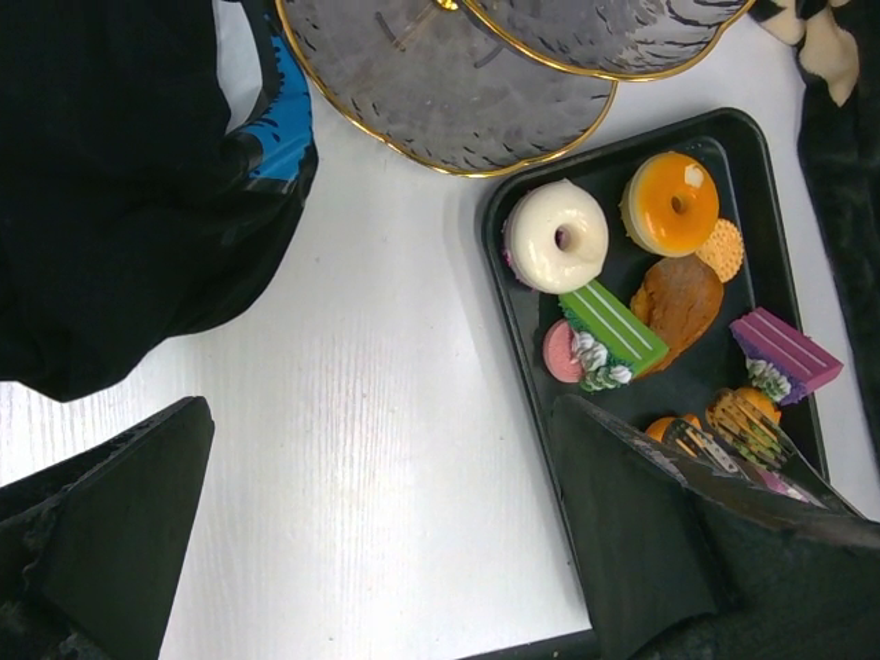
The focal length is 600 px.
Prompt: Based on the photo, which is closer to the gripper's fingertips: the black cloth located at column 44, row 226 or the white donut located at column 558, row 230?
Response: black cloth

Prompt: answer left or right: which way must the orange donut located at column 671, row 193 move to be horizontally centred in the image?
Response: left

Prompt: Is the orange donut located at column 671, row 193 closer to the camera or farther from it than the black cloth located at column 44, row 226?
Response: farther

